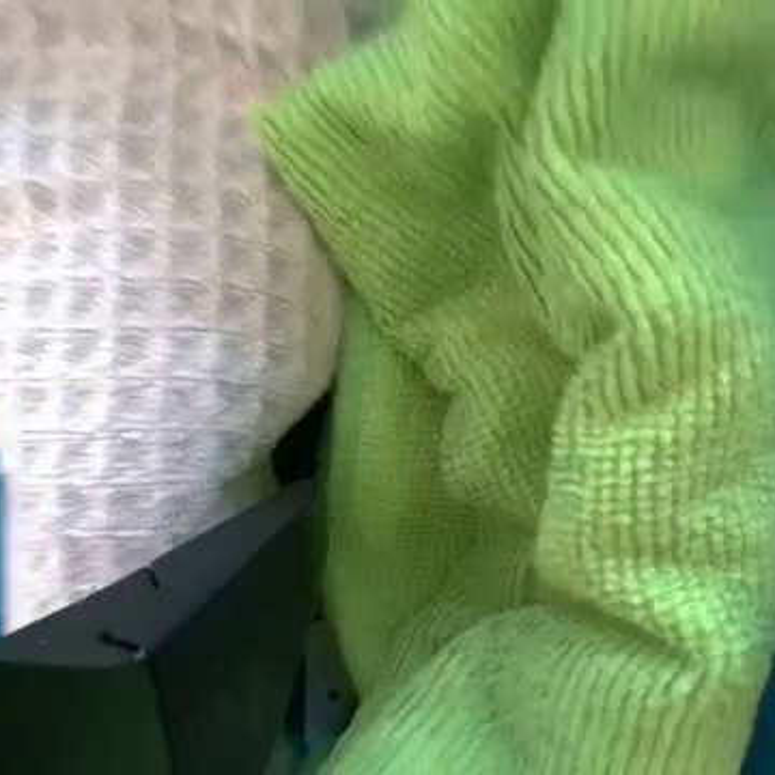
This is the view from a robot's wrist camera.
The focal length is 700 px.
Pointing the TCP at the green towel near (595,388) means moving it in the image up.
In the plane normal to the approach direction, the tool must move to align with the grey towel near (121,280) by 7 centimeters left and 3 centimeters up.
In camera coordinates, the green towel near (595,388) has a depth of 8 centimeters.
